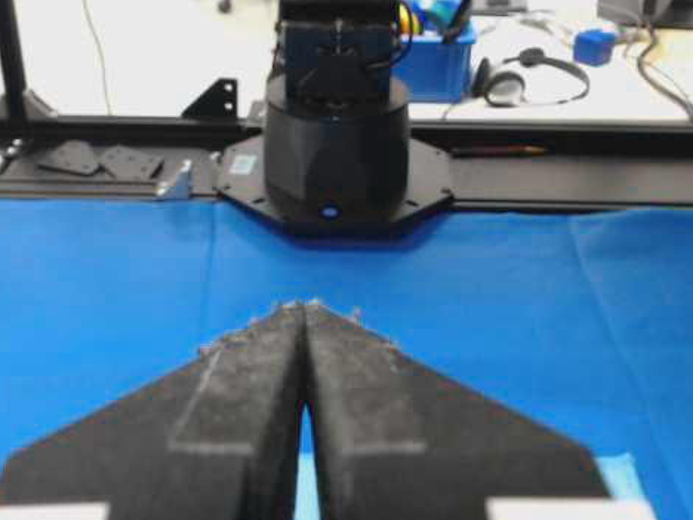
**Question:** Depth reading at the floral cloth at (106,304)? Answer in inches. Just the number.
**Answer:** Can't see any floral cloth

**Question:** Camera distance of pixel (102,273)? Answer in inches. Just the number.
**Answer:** 26.8

